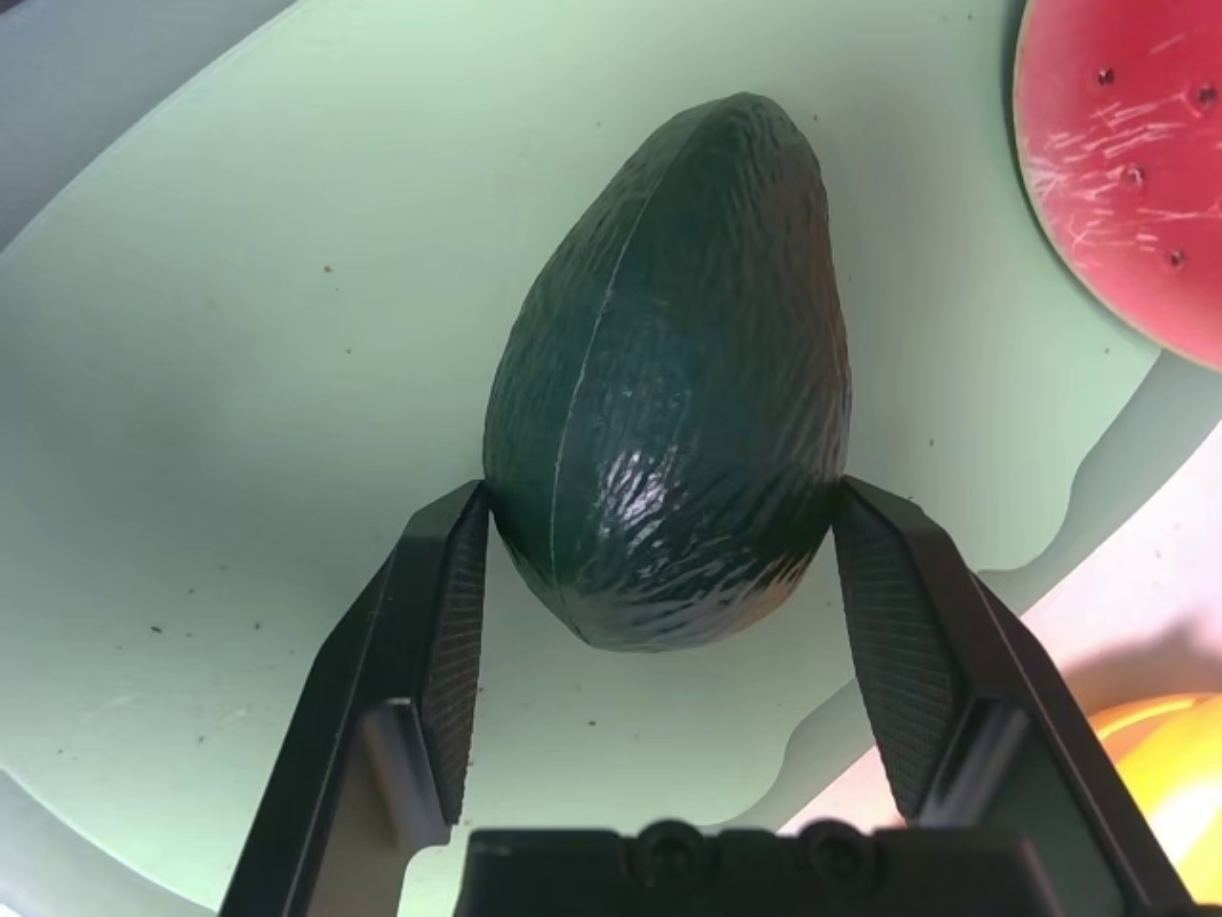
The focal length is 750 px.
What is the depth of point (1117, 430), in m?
0.174
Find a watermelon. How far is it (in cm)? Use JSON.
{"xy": [669, 425], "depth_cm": 9.9}
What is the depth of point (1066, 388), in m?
0.168
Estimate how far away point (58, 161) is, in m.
0.118
